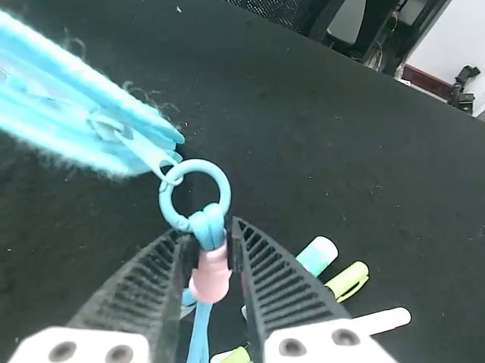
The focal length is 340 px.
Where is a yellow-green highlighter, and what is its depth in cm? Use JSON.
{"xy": [347, 280], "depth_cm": 24.0}
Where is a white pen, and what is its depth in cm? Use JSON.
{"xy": [380, 321], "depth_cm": 23.2}
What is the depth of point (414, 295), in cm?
24.8
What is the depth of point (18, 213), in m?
0.232
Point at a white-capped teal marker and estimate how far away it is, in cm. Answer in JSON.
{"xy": [316, 253], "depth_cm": 23.7}
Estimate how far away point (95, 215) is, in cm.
24.1
